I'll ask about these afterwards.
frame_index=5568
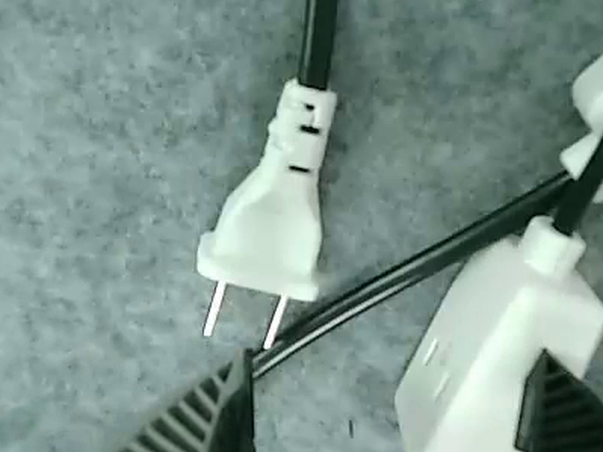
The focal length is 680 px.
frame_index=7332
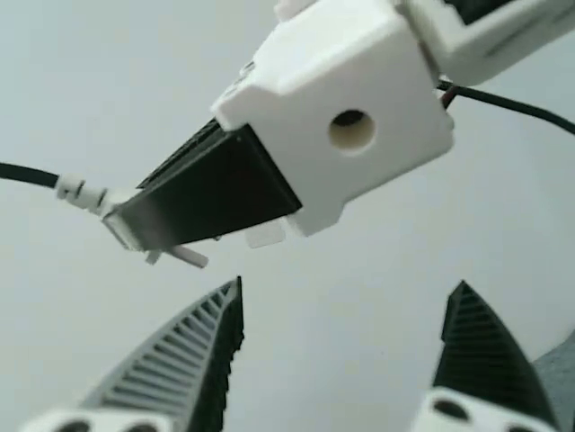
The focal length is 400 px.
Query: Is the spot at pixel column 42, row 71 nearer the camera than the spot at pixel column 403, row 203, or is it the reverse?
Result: the spot at pixel column 42, row 71
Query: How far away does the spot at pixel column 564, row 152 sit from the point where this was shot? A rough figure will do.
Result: approximately 74cm
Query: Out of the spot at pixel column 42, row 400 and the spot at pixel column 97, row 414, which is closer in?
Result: the spot at pixel column 97, row 414
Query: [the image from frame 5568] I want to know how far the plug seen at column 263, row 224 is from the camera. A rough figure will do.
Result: approximately 13cm
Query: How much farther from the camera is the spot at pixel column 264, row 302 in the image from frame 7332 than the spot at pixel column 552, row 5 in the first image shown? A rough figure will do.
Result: 41cm
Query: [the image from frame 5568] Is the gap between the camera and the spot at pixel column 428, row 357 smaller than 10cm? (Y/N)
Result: N
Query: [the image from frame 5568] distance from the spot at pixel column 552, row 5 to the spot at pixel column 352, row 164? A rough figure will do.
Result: approximately 5cm
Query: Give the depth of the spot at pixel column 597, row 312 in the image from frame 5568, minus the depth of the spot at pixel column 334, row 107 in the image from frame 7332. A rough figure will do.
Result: 5cm
